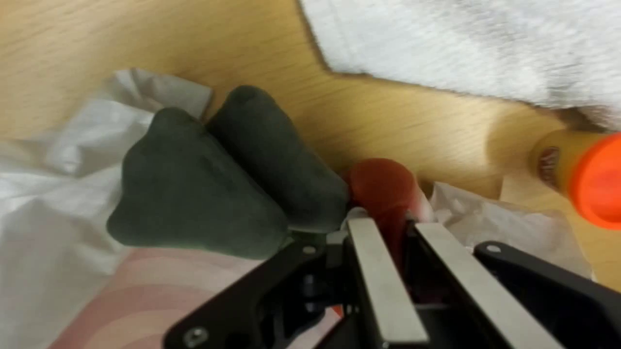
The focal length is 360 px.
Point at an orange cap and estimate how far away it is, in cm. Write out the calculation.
Location: (596, 176)
Edge pixels: (594, 144), (594, 224)
Apparent size = 224 − 144 = 80 px
Physical size ≈ 4.3 cm
Depth = focal length × physical size ÷ apparent size = 360 × 4.3 ÷ 80 = 19.4 cm
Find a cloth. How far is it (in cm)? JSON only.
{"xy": [531, 50], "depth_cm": 20.8}
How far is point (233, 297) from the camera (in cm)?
9.1
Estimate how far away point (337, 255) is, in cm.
12.4
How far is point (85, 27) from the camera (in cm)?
21.3
